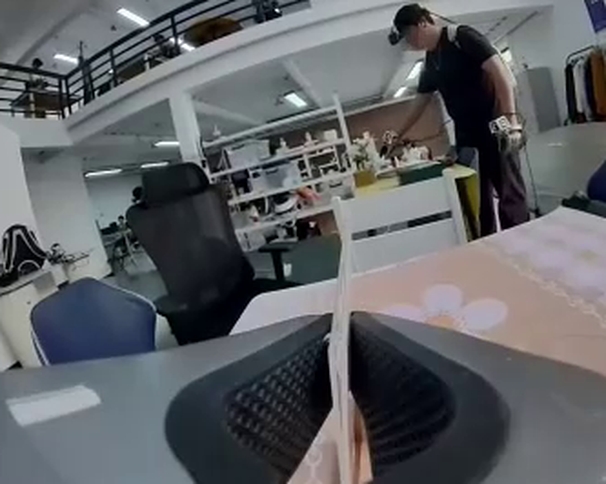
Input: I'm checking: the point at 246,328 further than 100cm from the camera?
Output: no
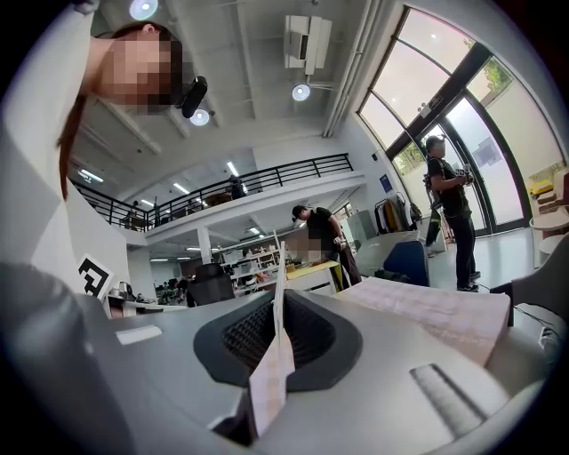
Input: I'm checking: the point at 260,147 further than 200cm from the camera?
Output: yes
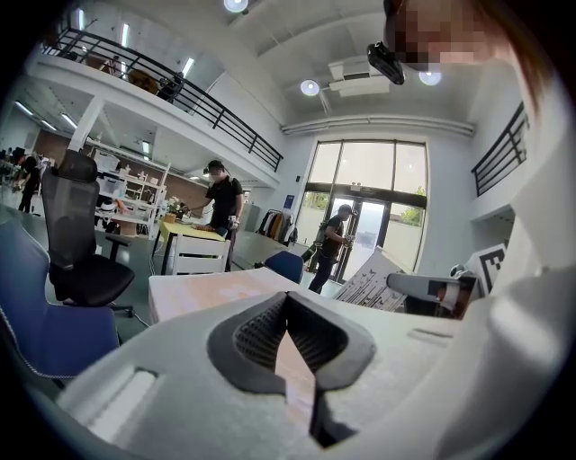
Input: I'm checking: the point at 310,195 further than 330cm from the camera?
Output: yes
